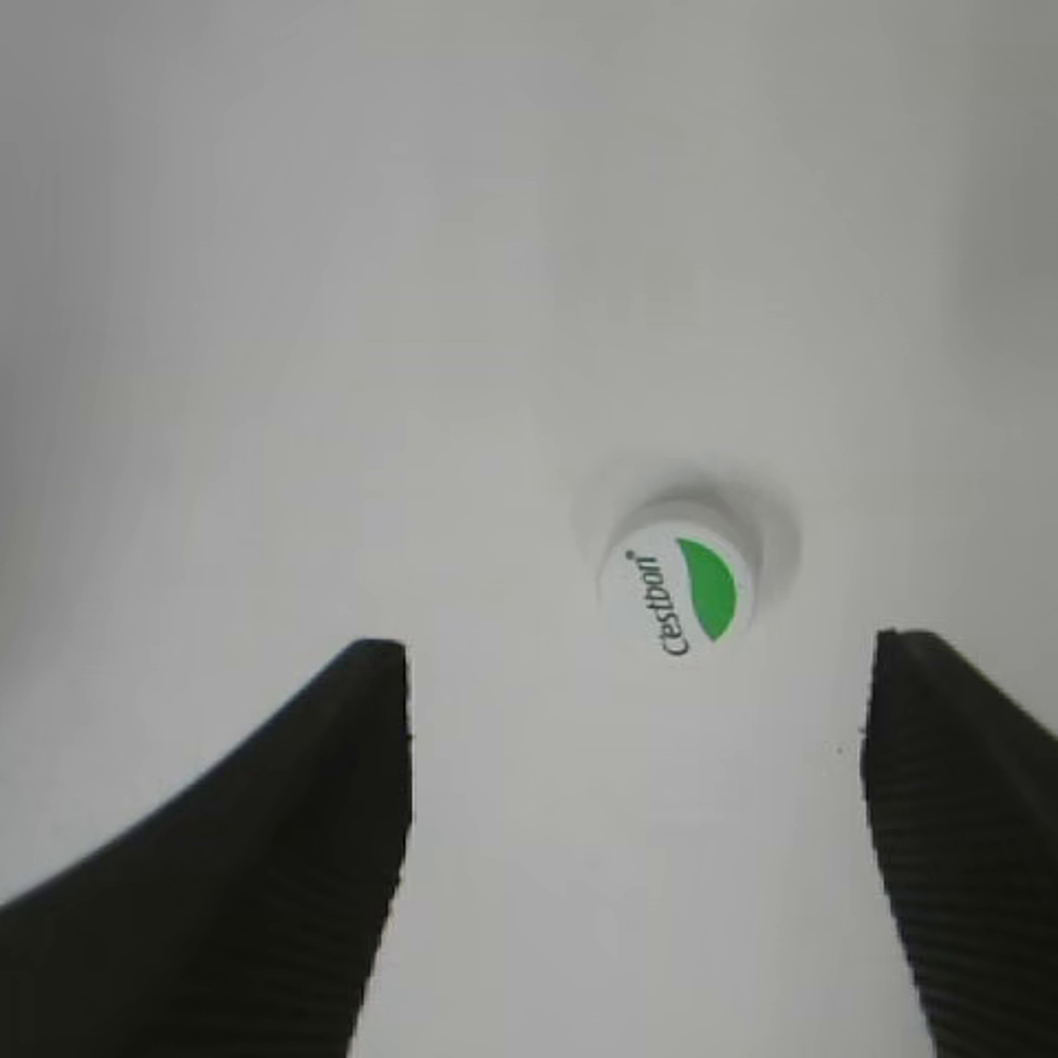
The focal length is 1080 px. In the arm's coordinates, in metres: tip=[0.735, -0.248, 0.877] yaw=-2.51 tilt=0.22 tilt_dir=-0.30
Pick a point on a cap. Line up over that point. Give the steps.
Cap: at (677, 587)
Spot straight below the gripper: (692, 515)
Gap right in the picture ~ -0.003 m
Gap up in the picture ~ -0.014 m
Picture right, in the arm's axes = (cos(yaw), sin(yaw)) = (cos(-2.51), sin(-2.51)) = (-0.807, -0.590)
Picture up, in the arm's axes = (-sin(yaw), cos(yaw)) = (0.590, -0.807)
Move = gap right * picture right + gap up * picture up = -0.003 * (-0.807, -0.590) + (-0.014) * (0.590, -0.807) = (-0.006, 0.013) m
New position = tip + move = (0.735, -0.248) + (-0.006, 0.013) = (0.729, -0.235) m
Length of the move = sqrt((-0.006)**2 + 0.013**2) = 0.014 m
Lined up already (within 0.02 m)? 0.014 < 0.02, so yes
